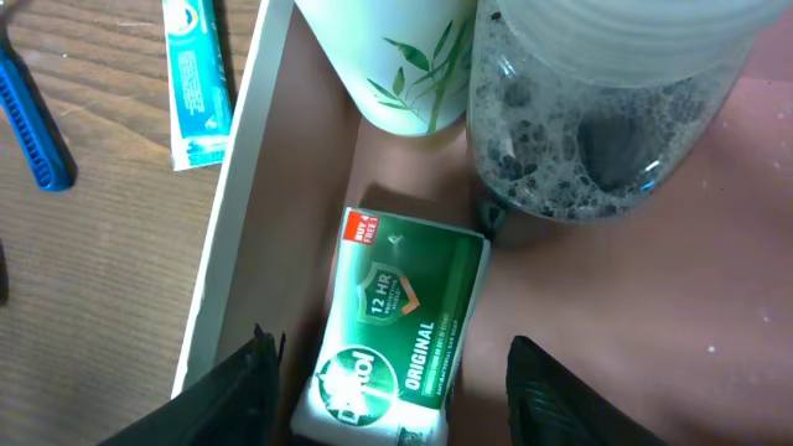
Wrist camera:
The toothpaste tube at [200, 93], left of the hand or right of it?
Left
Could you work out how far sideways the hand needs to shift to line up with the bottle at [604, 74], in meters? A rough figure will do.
Right by 0.03 m
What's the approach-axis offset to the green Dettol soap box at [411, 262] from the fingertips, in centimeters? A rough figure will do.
5 cm
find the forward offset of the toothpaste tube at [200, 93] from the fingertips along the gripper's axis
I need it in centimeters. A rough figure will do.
12 cm
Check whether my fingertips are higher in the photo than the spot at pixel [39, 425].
Yep
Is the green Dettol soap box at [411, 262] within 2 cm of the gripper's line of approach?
Yep
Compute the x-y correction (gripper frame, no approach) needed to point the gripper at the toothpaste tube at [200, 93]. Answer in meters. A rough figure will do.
Left by 0.09 m, up by 0.05 m
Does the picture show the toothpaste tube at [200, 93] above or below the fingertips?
Above
